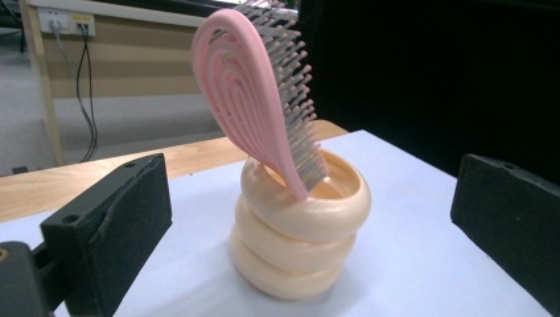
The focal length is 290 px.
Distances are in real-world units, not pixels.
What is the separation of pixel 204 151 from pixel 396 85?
0.980 metres

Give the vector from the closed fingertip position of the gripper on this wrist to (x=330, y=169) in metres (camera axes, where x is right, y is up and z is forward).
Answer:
(0.035, -0.008, 0.143)

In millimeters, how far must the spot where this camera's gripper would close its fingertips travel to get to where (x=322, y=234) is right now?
96

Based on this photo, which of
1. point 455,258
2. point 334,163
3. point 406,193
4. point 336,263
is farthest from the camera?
point 406,193

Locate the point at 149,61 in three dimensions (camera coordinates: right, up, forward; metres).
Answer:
(-0.617, 0.462, 1.353)

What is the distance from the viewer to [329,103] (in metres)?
1.427

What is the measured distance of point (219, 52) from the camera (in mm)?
133

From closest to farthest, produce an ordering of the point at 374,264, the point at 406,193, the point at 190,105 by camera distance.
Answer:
the point at 374,264 < the point at 406,193 < the point at 190,105

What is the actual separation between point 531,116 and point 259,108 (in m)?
1.108

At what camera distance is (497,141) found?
96.0cm

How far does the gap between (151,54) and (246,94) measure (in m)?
1.419

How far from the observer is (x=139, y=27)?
1.252m

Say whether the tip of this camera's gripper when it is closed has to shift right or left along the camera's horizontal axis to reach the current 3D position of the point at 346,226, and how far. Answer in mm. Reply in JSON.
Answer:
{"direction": "right", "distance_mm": 36}

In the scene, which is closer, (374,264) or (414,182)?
(374,264)

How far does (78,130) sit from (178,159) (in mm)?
1581

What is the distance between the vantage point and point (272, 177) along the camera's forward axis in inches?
7.87

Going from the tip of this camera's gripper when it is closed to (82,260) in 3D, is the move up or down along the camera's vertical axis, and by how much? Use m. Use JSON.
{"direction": "down", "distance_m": 0.019}

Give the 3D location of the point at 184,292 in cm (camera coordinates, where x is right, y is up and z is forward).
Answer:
(-7.4, -10.3, 22.0)

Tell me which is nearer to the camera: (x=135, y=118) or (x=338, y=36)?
(x=338, y=36)

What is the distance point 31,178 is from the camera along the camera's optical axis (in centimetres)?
31.2

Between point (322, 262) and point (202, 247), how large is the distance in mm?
113

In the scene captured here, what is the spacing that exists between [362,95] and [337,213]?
118.8 cm

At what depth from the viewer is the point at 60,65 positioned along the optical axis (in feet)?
3.756

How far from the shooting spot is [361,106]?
4.276 ft

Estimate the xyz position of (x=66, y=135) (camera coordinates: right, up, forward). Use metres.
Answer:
(-1.164, 0.128, 1.552)

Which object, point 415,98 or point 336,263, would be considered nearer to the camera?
point 336,263

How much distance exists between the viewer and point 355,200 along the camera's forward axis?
20.3 cm
